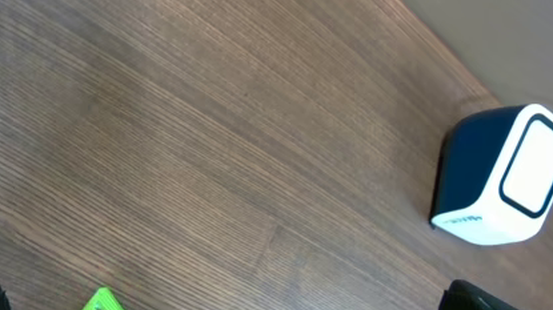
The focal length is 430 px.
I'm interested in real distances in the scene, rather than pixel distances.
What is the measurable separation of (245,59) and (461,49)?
0.279m

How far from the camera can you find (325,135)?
0.379 m

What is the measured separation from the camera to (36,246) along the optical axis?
241 mm

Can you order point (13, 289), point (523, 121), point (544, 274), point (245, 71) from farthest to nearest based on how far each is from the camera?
1. point (544, 274)
2. point (523, 121)
3. point (245, 71)
4. point (13, 289)

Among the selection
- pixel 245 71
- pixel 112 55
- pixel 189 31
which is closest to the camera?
pixel 112 55

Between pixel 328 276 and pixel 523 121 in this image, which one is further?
pixel 523 121

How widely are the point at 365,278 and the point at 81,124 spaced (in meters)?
0.262

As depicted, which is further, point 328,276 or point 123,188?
point 328,276

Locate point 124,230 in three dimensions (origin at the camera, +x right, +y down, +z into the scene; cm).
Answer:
(-9.9, 4.9, 27.1)

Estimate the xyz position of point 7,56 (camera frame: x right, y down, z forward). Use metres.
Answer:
(-0.165, -0.061, 0.247)

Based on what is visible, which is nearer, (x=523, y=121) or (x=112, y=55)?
(x=112, y=55)

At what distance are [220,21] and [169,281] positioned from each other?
0.655 ft

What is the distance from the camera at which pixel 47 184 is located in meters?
0.249

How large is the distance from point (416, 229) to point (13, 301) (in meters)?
0.340

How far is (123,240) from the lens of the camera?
10.62 inches

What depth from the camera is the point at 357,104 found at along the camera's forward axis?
40.7 centimetres

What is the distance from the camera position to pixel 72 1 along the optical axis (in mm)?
275

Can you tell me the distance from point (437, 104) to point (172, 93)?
0.960 feet

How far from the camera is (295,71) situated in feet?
1.224

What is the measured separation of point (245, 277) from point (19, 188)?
16.5 cm

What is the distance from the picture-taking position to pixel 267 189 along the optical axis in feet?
1.107

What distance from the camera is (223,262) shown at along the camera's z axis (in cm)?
30.7

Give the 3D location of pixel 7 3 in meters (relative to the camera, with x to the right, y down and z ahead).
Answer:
(-0.168, -0.095, 0.252)
